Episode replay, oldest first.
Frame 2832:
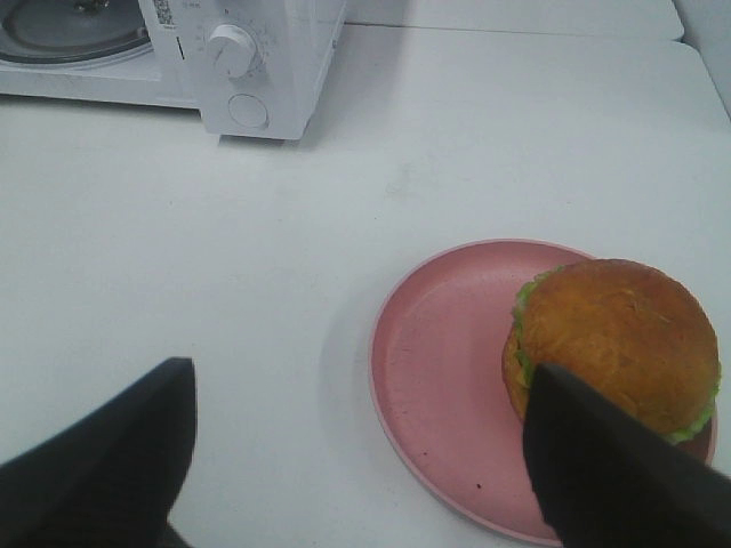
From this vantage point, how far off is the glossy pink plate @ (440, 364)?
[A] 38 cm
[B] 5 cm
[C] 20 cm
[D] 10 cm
[A]
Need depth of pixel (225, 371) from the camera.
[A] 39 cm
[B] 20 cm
[A]
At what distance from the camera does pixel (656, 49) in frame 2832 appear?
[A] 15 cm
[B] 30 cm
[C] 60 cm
[C]
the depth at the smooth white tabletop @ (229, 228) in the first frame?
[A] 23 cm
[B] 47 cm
[B]
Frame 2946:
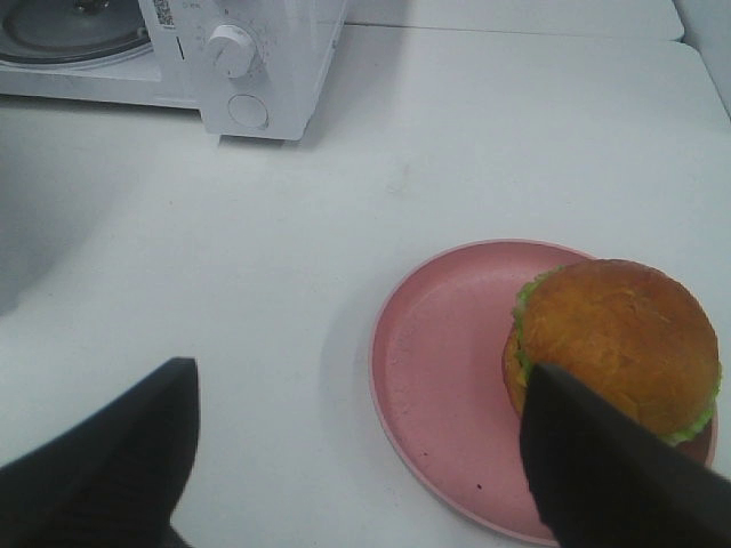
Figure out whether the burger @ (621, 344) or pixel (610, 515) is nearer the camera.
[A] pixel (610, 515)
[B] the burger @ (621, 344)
[A]
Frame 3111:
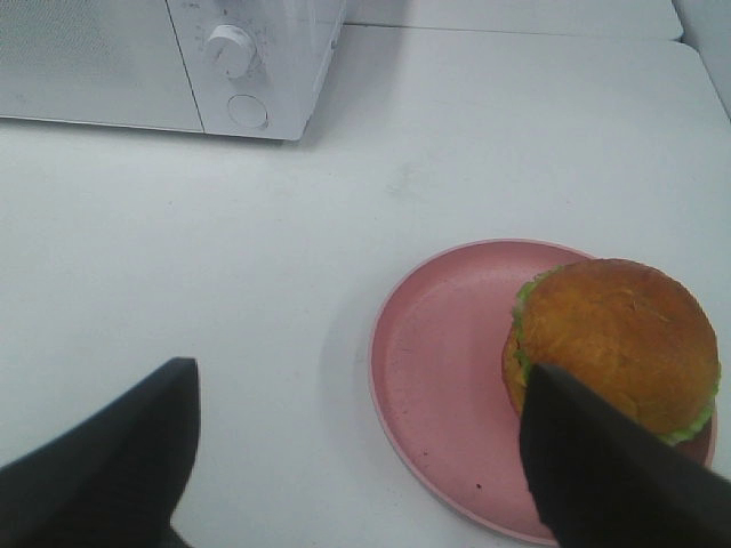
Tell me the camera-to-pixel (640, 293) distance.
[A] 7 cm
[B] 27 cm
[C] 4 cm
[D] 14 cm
[B]
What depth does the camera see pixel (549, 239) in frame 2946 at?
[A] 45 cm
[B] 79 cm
[A]
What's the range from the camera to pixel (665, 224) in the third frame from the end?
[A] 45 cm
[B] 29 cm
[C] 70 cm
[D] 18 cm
[A]
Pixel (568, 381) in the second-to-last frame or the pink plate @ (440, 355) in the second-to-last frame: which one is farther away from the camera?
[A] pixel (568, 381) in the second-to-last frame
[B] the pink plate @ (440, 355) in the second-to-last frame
[B]
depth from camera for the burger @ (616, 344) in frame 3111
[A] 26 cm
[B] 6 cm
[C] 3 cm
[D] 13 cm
[A]
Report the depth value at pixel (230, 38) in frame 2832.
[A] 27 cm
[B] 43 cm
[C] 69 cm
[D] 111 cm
[B]
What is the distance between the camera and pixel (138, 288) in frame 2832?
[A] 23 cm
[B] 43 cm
[B]
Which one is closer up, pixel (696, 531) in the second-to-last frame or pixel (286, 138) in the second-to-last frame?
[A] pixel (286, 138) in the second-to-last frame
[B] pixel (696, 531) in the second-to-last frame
[B]
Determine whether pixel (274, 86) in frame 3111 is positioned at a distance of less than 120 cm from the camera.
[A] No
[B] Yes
[B]
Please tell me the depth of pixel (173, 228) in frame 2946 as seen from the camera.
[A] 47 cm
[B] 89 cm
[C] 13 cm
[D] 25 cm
[A]
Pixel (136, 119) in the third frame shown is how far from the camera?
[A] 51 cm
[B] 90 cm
[A]
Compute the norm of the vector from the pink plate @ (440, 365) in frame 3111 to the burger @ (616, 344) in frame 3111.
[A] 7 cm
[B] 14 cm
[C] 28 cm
[B]
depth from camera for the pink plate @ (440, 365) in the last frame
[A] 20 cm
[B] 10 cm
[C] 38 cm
[C]
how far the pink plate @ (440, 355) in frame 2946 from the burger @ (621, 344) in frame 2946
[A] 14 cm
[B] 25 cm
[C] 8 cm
[A]
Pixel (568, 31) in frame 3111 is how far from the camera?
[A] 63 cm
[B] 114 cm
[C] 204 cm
[A]
